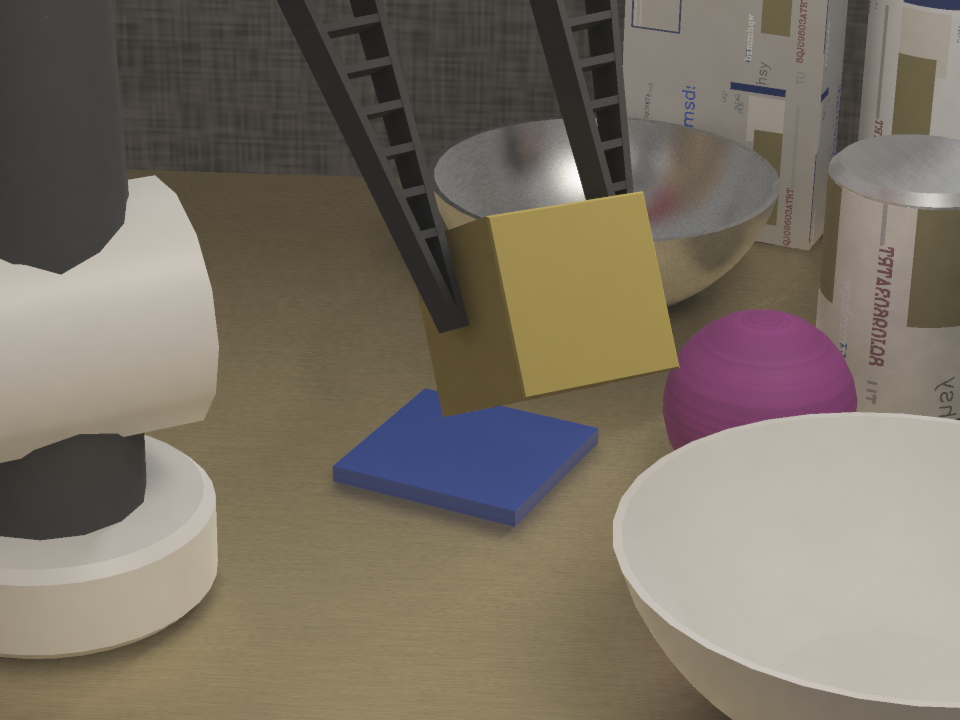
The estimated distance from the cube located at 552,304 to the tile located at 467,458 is 0.479 m.
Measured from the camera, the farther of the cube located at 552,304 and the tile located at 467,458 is the tile.
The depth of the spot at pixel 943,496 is 0.893 m.
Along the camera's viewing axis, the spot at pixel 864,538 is 0.893 m out.
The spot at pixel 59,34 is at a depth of 0.802 m.
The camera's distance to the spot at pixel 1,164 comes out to 0.807 m.
